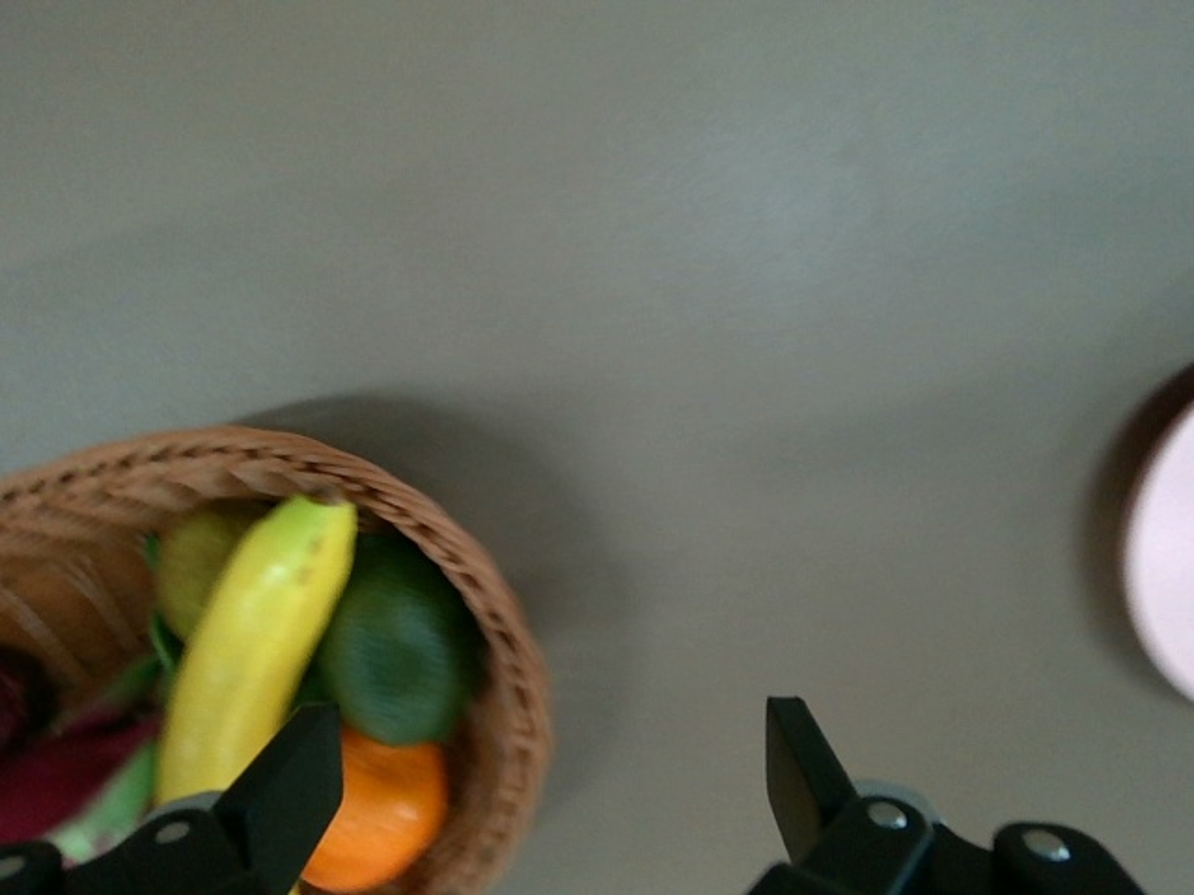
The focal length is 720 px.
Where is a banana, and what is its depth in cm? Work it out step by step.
Pixel: (280, 586)
Edges: (197, 628), (301, 674)
Apparent size = sqrt((301 - 197)^2 + (674 - 628)^2) = 114 px
True size ≈ 4.1 cm
Depth = focal length * true size / apparent size = 720 * 4.1 / 114 = 25.9 cm
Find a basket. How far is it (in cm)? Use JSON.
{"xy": [77, 513], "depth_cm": 28.5}
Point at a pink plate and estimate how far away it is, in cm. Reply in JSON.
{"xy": [1159, 550], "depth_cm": 33.8}
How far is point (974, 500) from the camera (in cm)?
34.7
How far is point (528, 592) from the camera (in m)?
0.349
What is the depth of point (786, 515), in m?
0.346
